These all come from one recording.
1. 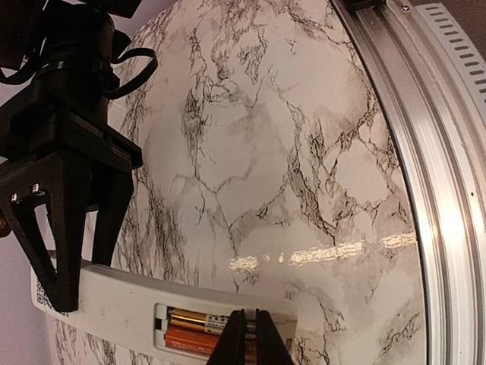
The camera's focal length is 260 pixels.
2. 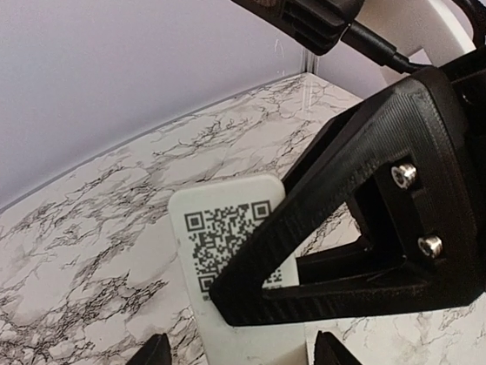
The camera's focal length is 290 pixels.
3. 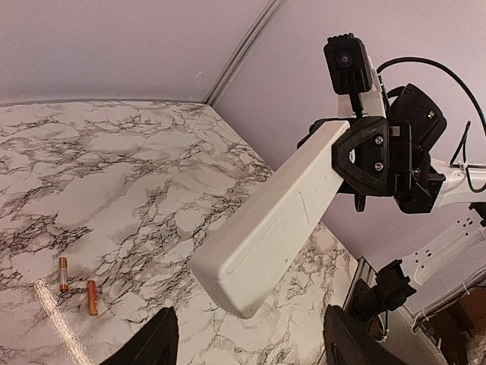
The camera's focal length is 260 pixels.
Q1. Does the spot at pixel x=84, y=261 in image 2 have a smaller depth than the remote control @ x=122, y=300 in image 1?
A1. No

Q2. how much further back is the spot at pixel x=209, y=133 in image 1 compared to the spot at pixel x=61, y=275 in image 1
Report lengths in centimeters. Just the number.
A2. 19.2

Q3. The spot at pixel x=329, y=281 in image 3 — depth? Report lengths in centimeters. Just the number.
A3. 53.7

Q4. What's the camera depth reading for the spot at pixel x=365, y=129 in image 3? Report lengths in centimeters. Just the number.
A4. 17.1

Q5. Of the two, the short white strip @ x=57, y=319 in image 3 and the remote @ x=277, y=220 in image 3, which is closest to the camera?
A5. remote

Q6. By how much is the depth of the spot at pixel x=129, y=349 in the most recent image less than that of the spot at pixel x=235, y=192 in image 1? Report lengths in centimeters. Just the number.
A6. 19.2

